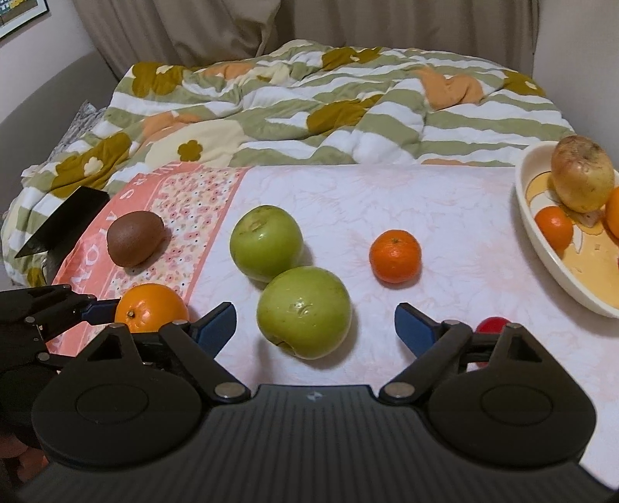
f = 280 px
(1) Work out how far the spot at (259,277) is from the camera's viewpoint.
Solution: 191 mm.
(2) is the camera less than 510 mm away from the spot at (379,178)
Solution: Yes.
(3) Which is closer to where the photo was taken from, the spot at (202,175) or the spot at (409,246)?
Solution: The spot at (409,246).
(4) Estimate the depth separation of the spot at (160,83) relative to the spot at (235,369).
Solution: 639 mm.
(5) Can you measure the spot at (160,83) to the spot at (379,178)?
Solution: 954 mm.
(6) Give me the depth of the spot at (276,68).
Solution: 889 mm.
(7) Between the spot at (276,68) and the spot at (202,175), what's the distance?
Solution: 784 mm.
